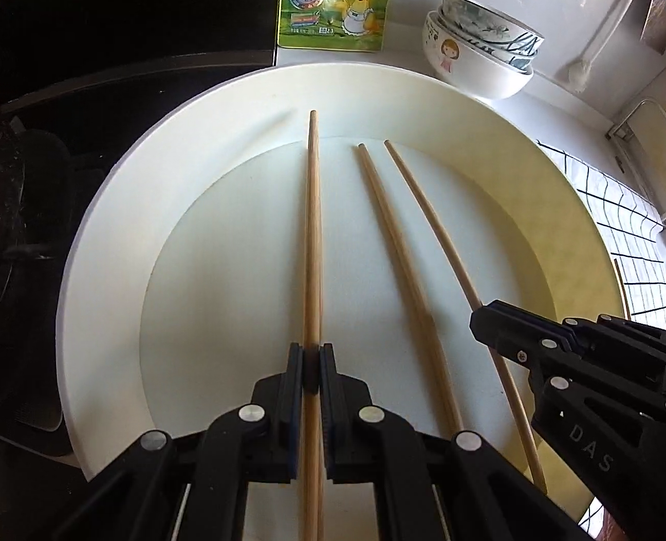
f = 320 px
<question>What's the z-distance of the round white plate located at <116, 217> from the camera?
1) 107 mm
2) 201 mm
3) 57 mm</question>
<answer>1</answer>
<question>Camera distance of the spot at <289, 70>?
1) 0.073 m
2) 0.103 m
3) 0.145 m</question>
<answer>3</answer>
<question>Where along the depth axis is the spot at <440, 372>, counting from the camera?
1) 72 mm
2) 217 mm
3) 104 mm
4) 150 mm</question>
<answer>4</answer>
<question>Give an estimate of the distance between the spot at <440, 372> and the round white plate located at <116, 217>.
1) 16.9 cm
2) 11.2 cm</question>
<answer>1</answer>
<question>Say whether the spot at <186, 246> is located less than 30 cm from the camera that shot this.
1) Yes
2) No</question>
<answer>1</answer>
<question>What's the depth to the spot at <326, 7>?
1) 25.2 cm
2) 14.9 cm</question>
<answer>1</answer>
